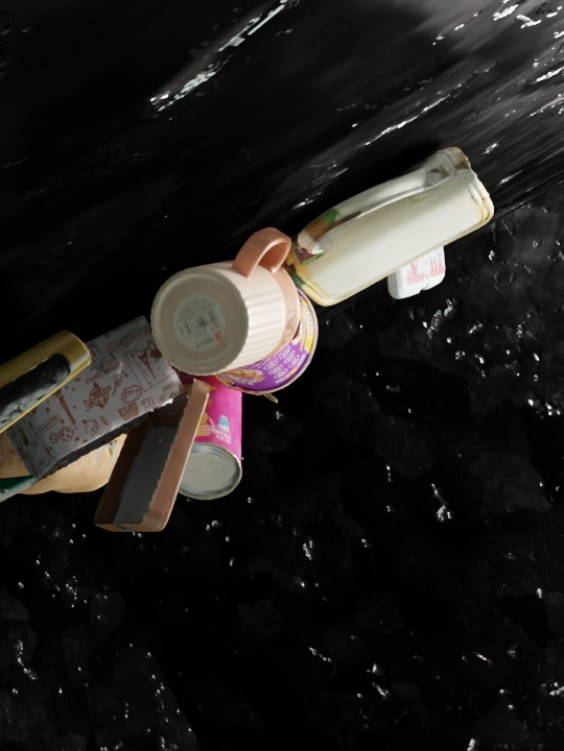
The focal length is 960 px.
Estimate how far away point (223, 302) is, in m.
0.677
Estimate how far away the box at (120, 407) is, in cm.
85.4
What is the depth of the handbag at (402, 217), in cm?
76.3
